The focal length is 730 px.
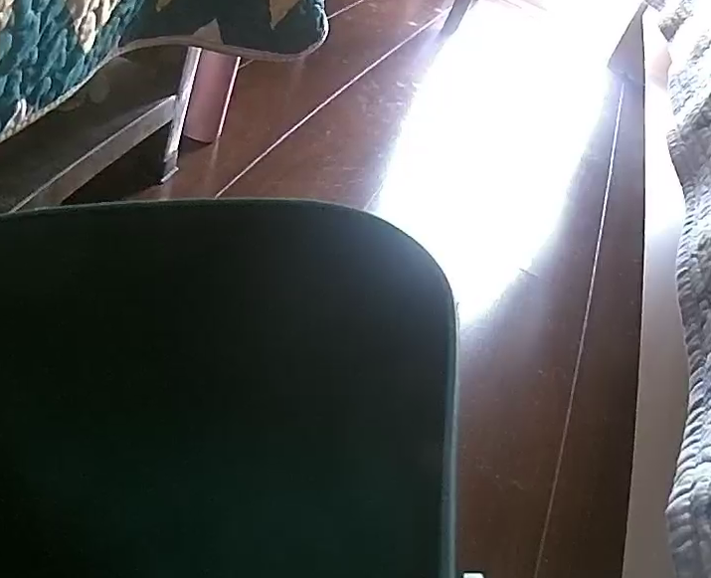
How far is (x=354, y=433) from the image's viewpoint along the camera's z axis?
20.8 centimetres

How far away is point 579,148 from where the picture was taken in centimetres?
116.1

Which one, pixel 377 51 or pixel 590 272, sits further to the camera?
pixel 377 51

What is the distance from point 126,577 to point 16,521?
4.4cm

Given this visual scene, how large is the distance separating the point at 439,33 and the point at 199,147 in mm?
721

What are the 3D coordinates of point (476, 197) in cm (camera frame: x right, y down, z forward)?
(15.3, -11.9, 94.0)

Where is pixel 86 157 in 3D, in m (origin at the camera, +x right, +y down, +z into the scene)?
(-0.223, -0.114, 0.583)

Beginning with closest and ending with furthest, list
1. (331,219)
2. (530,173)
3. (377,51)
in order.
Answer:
(331,219), (530,173), (377,51)

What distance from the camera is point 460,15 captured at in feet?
4.606

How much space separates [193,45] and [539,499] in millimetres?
511

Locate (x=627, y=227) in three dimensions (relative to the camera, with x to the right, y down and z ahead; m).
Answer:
(0.380, -0.096, 0.999)

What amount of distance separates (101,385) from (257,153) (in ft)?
2.199

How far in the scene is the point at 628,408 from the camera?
2.303ft

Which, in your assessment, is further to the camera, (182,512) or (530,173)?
(530,173)

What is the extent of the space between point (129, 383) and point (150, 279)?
0.034 metres

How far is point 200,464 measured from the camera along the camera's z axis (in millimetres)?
220

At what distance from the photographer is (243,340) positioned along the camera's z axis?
0.207m

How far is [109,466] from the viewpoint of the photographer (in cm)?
22.3

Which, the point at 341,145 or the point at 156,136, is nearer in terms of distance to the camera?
the point at 156,136

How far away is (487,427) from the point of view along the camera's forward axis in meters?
0.637

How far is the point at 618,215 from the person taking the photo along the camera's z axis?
102.3cm

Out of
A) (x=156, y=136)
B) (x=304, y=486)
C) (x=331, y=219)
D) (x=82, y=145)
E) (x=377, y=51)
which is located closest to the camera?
(x=331, y=219)

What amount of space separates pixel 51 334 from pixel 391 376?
0.343 ft
